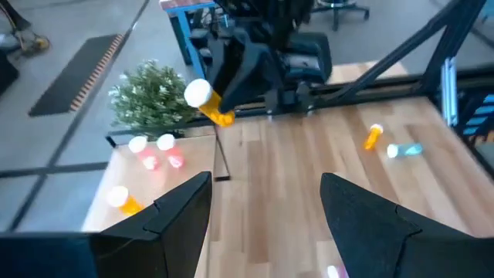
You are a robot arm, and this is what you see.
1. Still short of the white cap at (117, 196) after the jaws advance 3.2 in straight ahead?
yes
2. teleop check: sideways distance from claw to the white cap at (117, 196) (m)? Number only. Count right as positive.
-0.183
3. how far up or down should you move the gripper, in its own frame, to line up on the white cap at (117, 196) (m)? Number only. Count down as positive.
0.125
